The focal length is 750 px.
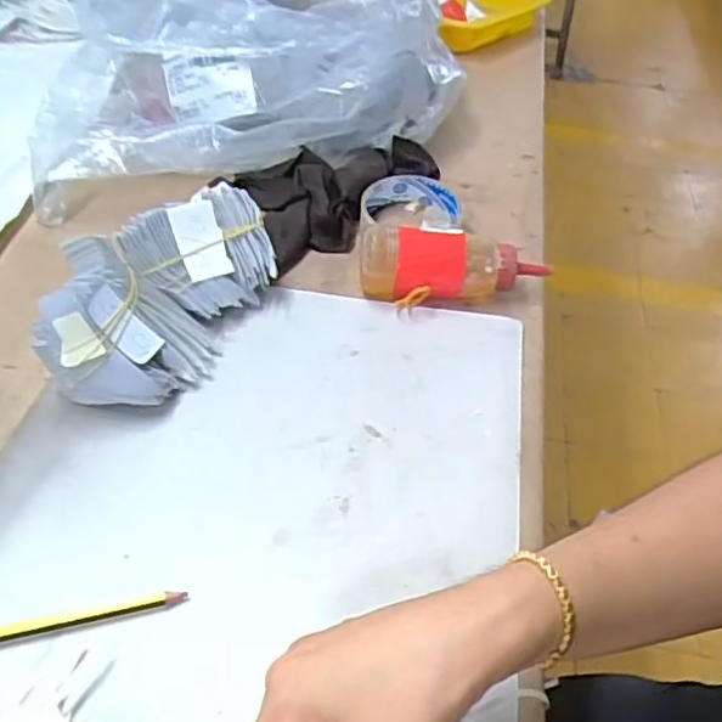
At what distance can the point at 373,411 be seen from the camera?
0.479 m

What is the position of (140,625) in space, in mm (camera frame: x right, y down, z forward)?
(-107, 128, 362)

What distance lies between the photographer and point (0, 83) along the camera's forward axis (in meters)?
0.734

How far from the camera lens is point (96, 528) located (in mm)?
398

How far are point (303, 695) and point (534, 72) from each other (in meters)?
0.815

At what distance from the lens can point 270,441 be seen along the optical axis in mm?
456

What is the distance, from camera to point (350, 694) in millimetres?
275

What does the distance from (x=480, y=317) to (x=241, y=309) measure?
172 millimetres

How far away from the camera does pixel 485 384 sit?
1.646 ft

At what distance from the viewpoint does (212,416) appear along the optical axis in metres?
0.465

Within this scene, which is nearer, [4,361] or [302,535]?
[302,535]

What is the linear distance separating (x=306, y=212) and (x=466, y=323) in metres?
0.167

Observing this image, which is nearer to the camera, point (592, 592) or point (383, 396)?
point (592, 592)

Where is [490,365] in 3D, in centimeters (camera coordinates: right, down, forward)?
(8.9, 0.3, 51.5)

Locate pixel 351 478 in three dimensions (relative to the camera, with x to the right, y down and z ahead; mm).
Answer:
(-5, 69, 440)

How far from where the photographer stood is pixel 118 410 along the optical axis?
1.507 feet

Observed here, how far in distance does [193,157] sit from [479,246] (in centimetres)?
24.2

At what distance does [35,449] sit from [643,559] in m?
0.333

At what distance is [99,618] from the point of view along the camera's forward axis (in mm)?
362

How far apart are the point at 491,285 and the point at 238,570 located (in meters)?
0.279

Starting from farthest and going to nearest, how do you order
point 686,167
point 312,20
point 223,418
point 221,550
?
1. point 686,167
2. point 312,20
3. point 223,418
4. point 221,550

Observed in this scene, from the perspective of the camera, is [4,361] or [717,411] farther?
[717,411]

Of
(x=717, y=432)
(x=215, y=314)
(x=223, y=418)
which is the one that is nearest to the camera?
(x=223, y=418)
